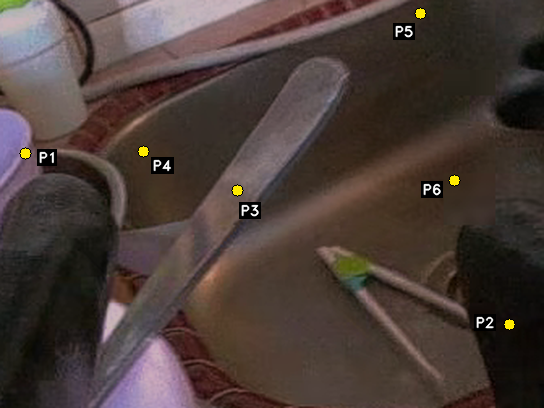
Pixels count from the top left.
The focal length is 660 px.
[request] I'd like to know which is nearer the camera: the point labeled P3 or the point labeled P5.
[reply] point labeled P3
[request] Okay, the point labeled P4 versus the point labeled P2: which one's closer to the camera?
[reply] point labeled P2
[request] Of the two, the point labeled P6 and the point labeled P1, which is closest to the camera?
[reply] point labeled P1
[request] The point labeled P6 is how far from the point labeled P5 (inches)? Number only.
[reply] 5.3
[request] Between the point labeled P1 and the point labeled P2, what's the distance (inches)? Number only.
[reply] 7.4
